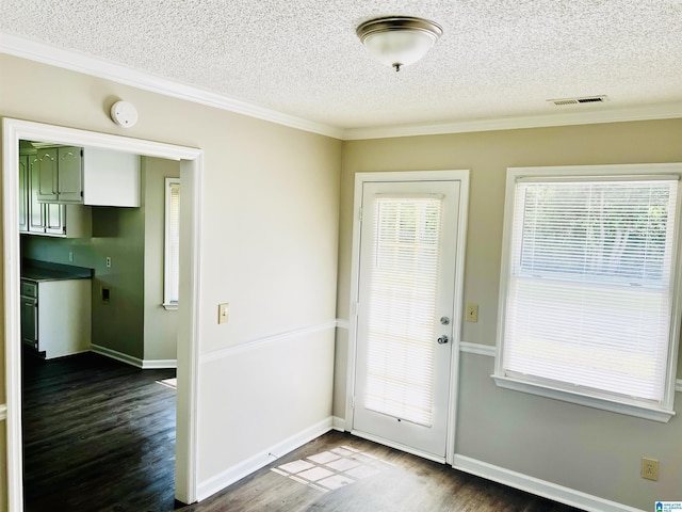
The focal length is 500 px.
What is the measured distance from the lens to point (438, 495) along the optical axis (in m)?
3.19

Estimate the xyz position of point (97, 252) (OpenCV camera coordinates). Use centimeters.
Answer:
(-281, -4, 573)

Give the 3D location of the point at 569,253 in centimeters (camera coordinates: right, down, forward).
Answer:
(141, -2, 306)

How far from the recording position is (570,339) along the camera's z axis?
3.08 meters

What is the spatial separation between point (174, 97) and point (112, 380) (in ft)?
11.2

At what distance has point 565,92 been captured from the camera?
2.60 meters

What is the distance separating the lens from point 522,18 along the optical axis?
1662 millimetres

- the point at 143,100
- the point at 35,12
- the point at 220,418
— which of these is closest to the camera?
the point at 35,12

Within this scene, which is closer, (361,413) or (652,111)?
(652,111)

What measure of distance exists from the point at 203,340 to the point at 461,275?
178cm

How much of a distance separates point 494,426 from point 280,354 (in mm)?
1562

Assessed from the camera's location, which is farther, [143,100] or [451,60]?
[143,100]

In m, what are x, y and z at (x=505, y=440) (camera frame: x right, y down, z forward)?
(1.11, 1.24, 3.34)

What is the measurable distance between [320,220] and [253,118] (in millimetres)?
977

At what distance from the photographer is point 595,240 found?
117 inches

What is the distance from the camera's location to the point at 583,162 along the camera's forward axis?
3018mm

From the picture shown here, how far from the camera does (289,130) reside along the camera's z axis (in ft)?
11.5

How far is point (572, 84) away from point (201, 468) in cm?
300

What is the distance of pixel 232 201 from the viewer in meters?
3.11

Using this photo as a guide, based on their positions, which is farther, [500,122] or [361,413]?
[361,413]

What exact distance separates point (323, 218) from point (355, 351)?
1.10 meters

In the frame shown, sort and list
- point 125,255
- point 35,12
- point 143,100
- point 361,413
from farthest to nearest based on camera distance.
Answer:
point 125,255 > point 361,413 > point 143,100 > point 35,12

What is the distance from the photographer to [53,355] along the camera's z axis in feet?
18.3
